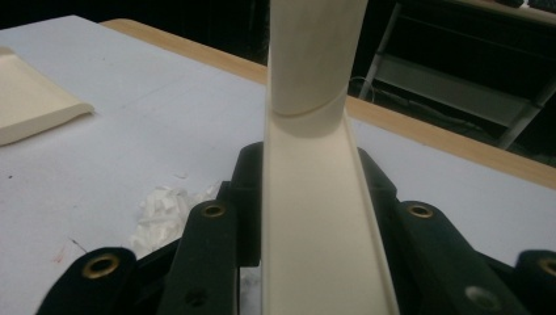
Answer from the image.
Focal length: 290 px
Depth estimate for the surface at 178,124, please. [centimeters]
Roughly 30.5cm.
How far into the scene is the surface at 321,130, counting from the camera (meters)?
0.095m or so.
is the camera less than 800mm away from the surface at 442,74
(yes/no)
No
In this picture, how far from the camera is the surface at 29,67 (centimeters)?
It's roughly 34.3cm from the lens.
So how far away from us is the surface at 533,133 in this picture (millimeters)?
Around 1407mm.
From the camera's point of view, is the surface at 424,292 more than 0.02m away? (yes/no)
Yes
